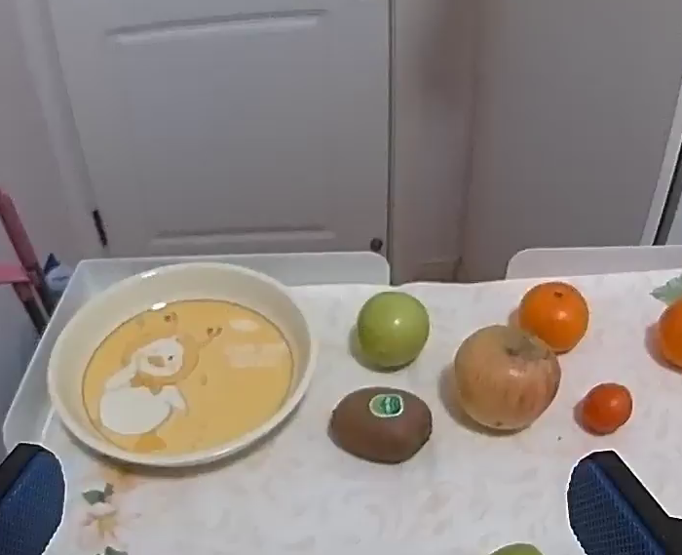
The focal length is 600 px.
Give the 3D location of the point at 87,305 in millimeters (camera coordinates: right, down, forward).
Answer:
(-202, 22, 448)

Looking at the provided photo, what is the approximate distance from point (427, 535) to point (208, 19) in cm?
113.9

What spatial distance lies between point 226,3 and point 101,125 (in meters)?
0.420

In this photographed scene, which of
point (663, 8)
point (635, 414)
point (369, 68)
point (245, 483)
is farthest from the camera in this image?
point (369, 68)

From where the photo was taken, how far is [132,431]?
0.388 meters

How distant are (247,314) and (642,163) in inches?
17.14

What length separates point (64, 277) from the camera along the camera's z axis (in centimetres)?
98.2

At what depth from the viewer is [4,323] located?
108.7 cm

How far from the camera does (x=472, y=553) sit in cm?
32.2

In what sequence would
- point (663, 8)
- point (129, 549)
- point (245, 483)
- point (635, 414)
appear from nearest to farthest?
point (129, 549) → point (245, 483) → point (635, 414) → point (663, 8)

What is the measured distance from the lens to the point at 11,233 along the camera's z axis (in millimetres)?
571

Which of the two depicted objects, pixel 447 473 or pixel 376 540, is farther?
pixel 447 473

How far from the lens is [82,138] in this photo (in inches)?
51.88

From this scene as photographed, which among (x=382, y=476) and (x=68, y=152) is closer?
(x=382, y=476)

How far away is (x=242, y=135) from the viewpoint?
134.5cm

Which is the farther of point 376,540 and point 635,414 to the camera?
point 635,414

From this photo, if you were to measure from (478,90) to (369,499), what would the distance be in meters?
1.078

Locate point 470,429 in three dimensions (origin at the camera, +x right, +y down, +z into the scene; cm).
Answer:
(8.9, 10.4, 39.5)

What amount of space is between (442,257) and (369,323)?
1197mm

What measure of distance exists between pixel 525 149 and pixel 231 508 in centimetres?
81.5

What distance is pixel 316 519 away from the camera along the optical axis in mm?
345

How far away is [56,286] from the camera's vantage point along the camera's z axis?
3.138 ft

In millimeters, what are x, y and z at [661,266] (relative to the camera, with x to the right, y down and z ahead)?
(300, -11, 505)
